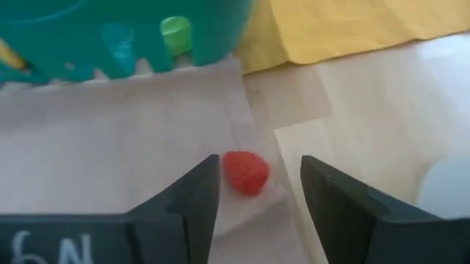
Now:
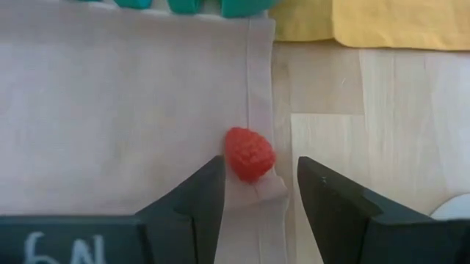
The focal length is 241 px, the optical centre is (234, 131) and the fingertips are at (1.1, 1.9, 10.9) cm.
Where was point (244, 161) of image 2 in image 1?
[243, 177]
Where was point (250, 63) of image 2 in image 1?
[227, 97]
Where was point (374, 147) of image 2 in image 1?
[351, 140]
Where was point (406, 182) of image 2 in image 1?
[390, 167]
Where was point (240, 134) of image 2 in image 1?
[234, 155]
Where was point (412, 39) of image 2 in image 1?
[353, 46]
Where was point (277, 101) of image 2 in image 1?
[259, 122]
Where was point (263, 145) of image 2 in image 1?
[256, 160]
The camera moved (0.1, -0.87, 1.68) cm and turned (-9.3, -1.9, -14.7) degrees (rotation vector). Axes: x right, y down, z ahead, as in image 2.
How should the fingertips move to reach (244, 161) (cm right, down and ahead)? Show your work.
Match in image 1: (243, 177)
Lens distortion: small
Without the rotation = (243, 177) rotated by (9.3, 1.9, 14.7) degrees = (244, 140)
Shift in y = 140 − 161 = -21 px
Pixels from centre = 140 − 131 = 9 px
Depth = (focal length × move down − pixels from centre × move ahead) ÷ shift = (241 × (-0.87) − 9 × 1.68) ÷ (-21) = (-209.67 − 15.12) ÷ (-21) = -224.79 ÷ (-21) = 10.7 cm
Right of the camera = (x − centre x) × depth ÷ focal length = (244 − 234) × 10.7 ÷ 241 = 0.4 cm
Down from the camera = (y − centre y) × depth ÷ focal length = (161 − 131) × 10.7 ÷ 241 = 1.3 cm
Offset = (right, down, depth) − fingertips = (0.4, 1.3, 10.7) − (1.1, 1.9, 10.9) = (-0.7, -0.6, -0.2) cm
Between the fingers? yes
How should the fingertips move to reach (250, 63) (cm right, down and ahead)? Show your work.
Match in image 1: (227, 97)
Lens distortion: small
Without the rotation = (227, 97) rotated by (9.3, 1.9, 14.7) degrees = (249, 57)
Shift in y = 57 − 63 = -6 px, too small to triangulate
Depth ≈ 13.6 cm
Right of the camera = (x − centre x) × depth ÷ focal length = (250 − 234) × 13.6 ÷ 241 = 0.9 cm
Down from the camera = (y − centre y) × depth ÷ focal length = (63 − 131) × 13.6 ÷ 241 = -3.8 cm
Offset = (right, down, depth) − fingertips = (0.9, -3.8, 13.6) − (1.1, 1.9, 10.9) = (-0.2, -5.7, 2.7) cm
Between the fingers? no
